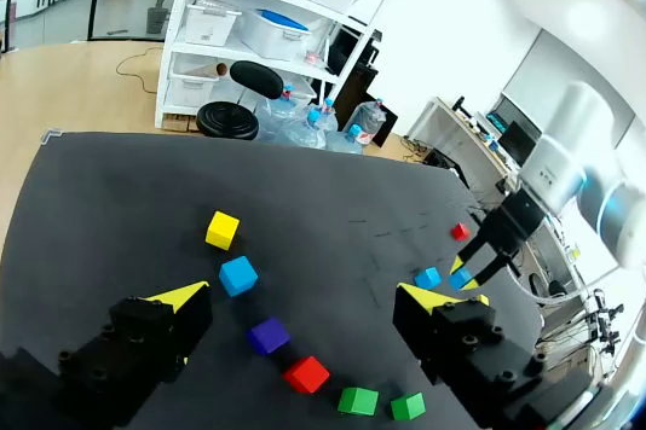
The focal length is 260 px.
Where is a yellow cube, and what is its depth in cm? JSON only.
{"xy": [221, 230], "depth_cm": 27.6}
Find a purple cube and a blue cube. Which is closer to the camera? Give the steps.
Purple cube: at (267, 336), depth ≈ 21.6 cm
Blue cube: at (237, 275), depth ≈ 24.7 cm
Compare the depths: 21.6 < 24.7
Answer: purple cube
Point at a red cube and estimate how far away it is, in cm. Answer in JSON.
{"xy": [307, 375], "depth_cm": 20.2}
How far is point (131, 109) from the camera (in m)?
1.390
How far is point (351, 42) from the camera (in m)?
1.611
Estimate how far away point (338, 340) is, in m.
0.269
